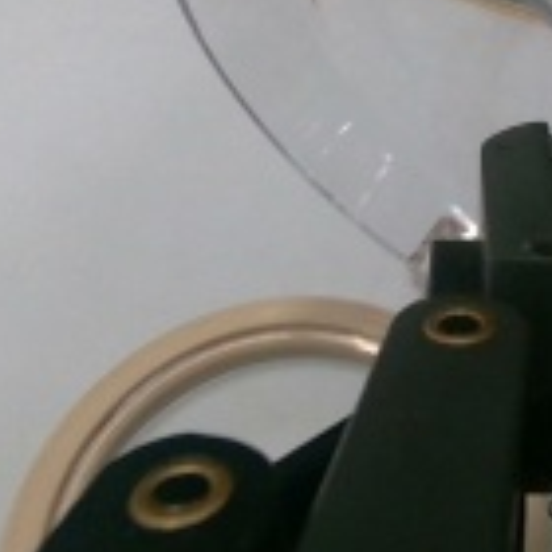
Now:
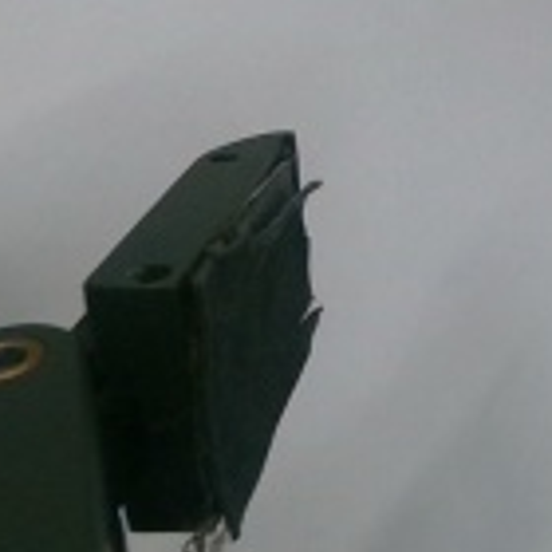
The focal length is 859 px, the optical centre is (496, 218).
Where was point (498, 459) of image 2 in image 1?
out of view
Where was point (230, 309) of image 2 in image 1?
on the gripper
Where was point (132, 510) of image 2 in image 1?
on the gripper
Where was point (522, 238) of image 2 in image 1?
out of view
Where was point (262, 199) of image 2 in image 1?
on the gripper
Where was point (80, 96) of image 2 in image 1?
out of view
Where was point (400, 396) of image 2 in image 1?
out of view
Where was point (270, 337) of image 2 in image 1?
on the gripper
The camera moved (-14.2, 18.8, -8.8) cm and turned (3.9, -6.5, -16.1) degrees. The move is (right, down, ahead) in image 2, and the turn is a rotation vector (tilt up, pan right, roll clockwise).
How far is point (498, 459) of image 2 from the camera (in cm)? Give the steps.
Same point in image 1: out of view, so can't triangulate
Depth by eye ≈ 16.5 cm
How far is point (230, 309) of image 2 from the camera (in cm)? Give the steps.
Same point in image 1: it moves with the camera, so can't triangulate
Depth by eye ≈ 8.1 cm
